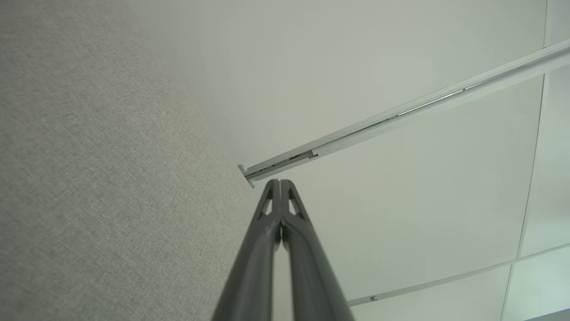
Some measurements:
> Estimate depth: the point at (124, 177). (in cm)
approx. 18.5 cm
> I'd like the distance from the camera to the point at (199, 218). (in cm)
approx. 25.2 cm
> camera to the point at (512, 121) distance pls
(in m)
approx. 0.716 m
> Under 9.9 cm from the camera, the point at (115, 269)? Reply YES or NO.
NO
